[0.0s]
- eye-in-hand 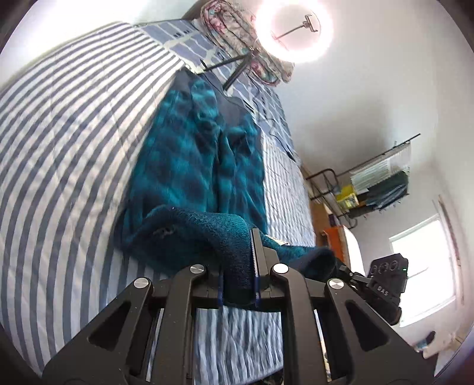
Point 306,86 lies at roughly 57.9 inches from the camera.
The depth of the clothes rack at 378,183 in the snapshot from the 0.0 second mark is 76.3 inches.
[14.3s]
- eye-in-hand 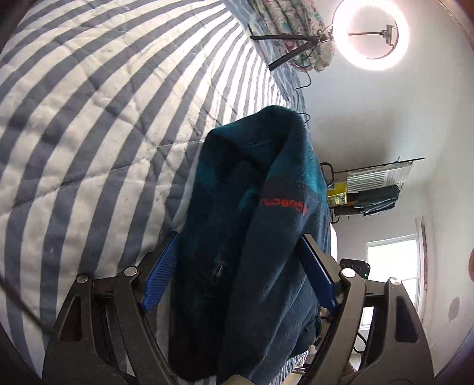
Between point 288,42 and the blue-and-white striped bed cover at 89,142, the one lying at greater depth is point 288,42.
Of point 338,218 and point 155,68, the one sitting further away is point 338,218.
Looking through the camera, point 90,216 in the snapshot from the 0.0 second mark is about 5.8 inches away.
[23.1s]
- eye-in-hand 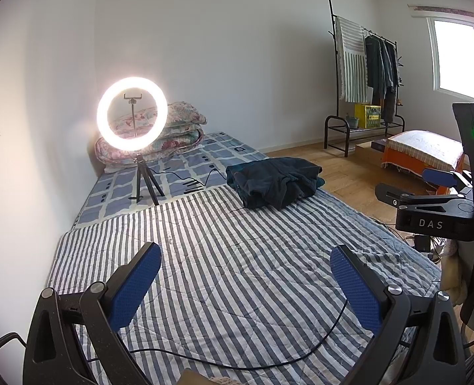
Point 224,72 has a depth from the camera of 62.1 inches.
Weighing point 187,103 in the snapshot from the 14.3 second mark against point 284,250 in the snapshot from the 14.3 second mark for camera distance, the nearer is point 284,250 in the snapshot from the 14.3 second mark.
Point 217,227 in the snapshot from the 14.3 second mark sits 4.7 inches from the camera.
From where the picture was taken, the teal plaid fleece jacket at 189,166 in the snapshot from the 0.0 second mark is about 10.1 inches away.
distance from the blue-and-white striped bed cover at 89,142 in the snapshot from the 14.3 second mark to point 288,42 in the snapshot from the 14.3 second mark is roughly 41.6 inches
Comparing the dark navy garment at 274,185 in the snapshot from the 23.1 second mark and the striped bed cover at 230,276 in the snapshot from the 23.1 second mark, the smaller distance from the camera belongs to the striped bed cover.
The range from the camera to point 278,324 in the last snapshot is 11.9 inches.
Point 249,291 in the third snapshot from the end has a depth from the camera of 3.2 inches.
